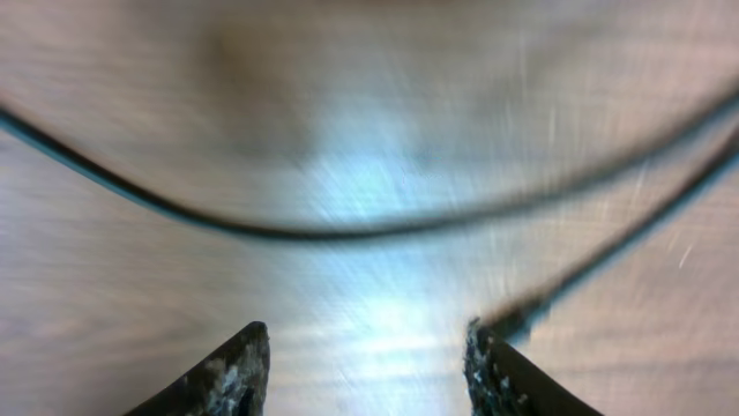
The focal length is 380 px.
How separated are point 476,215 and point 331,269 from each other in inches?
2.19

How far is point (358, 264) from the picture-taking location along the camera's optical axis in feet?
0.450

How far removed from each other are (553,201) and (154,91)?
0.120 m

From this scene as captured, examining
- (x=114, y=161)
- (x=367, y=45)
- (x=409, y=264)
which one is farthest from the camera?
(x=409, y=264)

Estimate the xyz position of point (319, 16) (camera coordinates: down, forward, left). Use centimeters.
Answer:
(-4.5, 8.7, 1.2)

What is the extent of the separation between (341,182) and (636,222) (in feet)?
0.320

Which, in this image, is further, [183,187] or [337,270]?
[337,270]

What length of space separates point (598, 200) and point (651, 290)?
5.6cm

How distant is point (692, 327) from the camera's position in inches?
6.14

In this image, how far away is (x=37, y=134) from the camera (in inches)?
4.24

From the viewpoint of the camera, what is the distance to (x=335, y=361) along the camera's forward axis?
0.179 metres

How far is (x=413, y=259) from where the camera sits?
135mm

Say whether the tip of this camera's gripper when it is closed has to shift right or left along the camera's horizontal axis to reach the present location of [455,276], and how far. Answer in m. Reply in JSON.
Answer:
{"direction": "right", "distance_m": 0.033}

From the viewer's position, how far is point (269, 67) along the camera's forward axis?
0.310 feet

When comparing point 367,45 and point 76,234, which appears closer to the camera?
point 367,45

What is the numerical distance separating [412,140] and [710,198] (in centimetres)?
9.6

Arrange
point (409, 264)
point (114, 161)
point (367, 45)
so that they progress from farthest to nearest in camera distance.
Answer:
1. point (409, 264)
2. point (114, 161)
3. point (367, 45)

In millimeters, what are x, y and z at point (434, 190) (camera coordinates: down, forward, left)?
(-6, 116, -20)

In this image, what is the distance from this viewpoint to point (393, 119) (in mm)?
102

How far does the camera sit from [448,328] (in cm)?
16.0

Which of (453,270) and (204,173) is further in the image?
(453,270)

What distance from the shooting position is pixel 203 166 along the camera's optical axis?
0.113m

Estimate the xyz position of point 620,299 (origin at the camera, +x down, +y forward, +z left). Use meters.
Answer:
(0.036, 0.146, -0.098)

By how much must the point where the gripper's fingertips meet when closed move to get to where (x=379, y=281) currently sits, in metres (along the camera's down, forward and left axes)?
(-0.006, 0.047, -0.004)

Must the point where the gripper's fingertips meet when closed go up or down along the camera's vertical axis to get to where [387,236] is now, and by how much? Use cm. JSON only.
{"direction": "up", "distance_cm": 2.4}

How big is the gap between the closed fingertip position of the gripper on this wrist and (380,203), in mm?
43

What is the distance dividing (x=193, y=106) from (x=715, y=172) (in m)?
0.151
